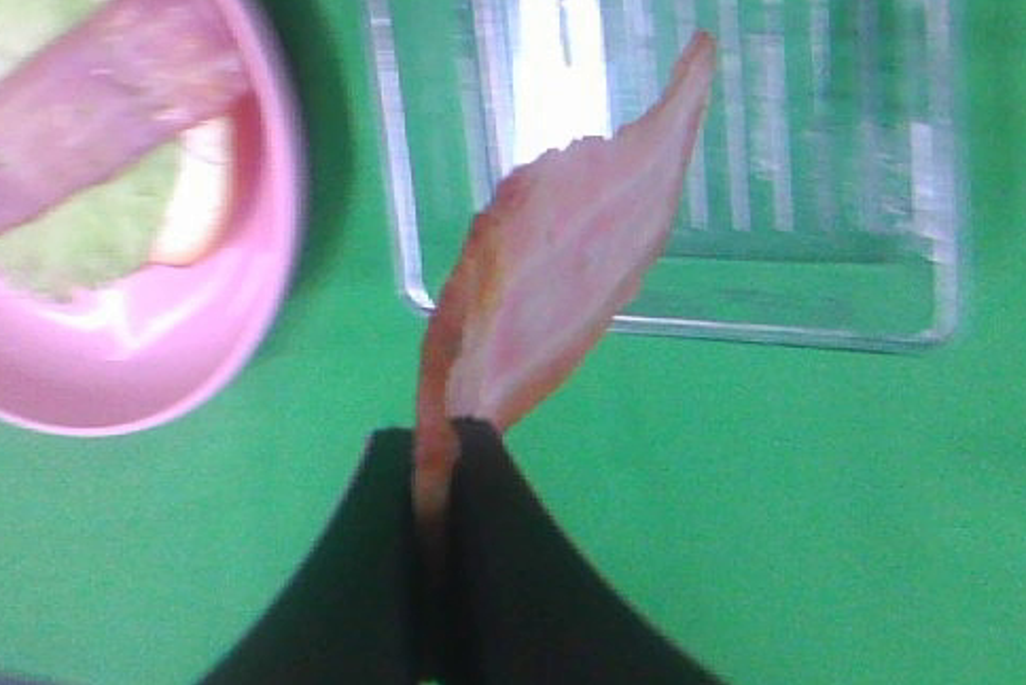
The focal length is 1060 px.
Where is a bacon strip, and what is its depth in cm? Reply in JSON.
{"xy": [149, 64], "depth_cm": 31.4}
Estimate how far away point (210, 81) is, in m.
0.311
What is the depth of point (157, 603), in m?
0.416
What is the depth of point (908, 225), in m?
0.274
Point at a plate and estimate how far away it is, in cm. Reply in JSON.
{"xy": [136, 350], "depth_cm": 37.1}
